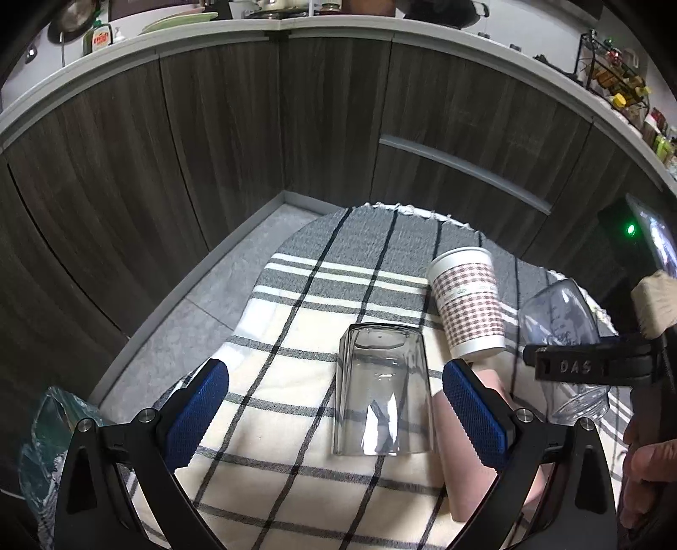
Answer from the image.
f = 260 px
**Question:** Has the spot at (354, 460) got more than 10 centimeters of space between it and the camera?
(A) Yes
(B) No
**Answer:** A

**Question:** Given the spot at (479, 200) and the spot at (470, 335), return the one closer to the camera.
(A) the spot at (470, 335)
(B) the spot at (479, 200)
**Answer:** A

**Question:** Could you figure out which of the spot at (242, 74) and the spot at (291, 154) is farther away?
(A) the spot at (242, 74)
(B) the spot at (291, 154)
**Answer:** B

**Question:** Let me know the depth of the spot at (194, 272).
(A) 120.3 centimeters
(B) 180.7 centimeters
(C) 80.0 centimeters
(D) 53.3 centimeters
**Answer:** C

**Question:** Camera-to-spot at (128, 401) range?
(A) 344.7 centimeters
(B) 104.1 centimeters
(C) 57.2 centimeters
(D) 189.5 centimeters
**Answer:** C

